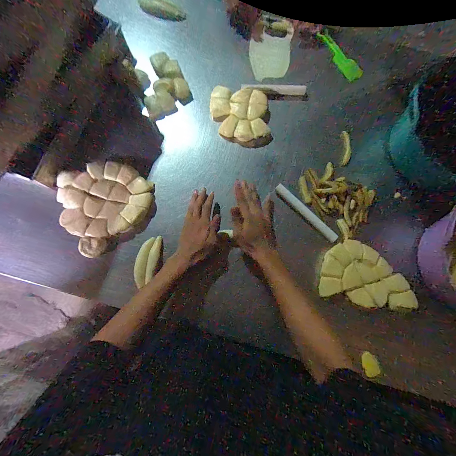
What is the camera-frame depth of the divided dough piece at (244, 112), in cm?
59.0
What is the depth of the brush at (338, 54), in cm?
62.8
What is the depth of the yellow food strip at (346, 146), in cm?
58.6
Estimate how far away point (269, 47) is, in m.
0.637
